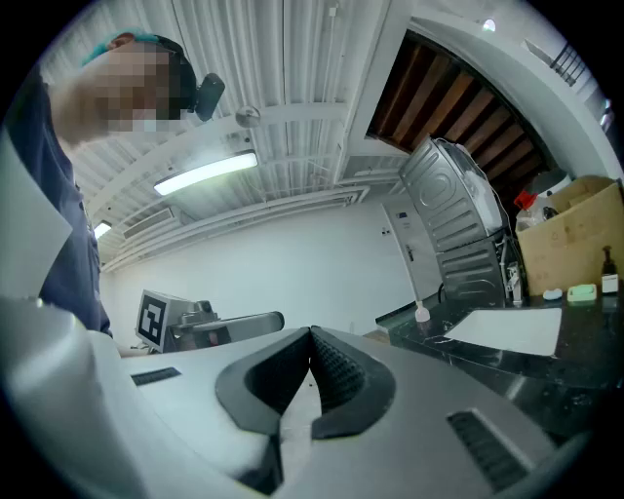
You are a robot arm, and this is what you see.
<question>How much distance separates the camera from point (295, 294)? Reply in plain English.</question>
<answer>The estimated depth of point (295, 294) from the camera is 2.33 m.</answer>
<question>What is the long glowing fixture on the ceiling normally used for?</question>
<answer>Lighting the room</answer>
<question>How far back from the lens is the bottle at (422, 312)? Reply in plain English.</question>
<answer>Along the camera's viewing axis, the bottle at (422, 312) is 0.65 m out.</answer>
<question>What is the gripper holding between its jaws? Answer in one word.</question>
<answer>Nothing</answer>
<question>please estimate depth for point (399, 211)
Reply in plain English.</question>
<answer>Point (399, 211) sits 2.81 m from the camera.</answer>
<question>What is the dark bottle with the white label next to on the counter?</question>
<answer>The dark bottle is next to a pale green object on the counter.</answer>
